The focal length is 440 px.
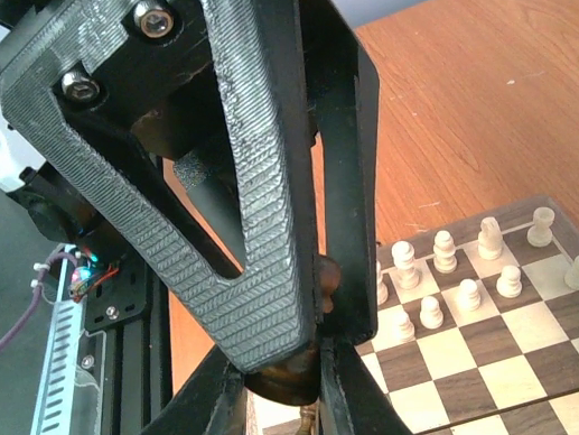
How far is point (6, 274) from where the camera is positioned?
530 mm

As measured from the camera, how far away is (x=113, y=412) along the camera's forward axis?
379 millimetres

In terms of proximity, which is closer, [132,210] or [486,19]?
[132,210]

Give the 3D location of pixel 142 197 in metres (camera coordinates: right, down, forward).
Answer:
(-0.027, -0.004, 0.081)

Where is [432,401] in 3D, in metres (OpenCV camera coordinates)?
(0.094, 0.120, 0.291)

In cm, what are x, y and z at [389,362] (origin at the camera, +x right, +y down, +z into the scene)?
(7.0, 10.2, 31.5)

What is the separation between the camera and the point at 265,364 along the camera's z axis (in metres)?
0.074

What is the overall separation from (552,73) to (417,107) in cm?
14.4

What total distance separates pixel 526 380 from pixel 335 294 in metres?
0.243

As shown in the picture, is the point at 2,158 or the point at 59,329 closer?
the point at 2,158

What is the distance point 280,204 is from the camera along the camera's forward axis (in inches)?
2.80

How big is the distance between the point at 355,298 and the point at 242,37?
2.43 inches

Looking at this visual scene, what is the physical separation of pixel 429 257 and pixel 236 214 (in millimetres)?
266

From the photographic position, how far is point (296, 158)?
7.3 cm

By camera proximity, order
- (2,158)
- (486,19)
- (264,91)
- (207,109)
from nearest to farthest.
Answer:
(264,91)
(207,109)
(2,158)
(486,19)

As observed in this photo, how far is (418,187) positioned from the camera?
42.9 centimetres

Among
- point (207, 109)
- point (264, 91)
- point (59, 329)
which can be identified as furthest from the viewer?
point (59, 329)

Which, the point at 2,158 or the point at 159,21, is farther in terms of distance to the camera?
the point at 2,158

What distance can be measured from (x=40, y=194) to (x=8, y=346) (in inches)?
7.85

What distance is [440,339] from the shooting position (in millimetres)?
314

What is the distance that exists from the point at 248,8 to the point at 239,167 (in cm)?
2.6

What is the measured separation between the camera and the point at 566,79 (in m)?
0.459

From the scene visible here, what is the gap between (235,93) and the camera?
0.237 ft
